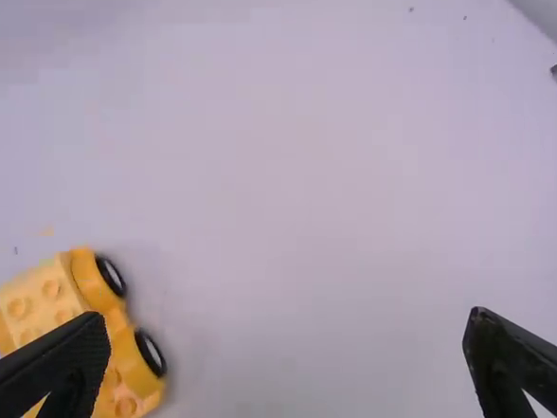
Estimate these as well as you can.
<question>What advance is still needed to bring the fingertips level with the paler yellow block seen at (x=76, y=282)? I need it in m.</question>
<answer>0.077 metres</answer>
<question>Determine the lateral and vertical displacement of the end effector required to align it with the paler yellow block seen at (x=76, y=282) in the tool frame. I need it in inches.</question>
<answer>left: 4.1 inches and down: 1.9 inches</answer>
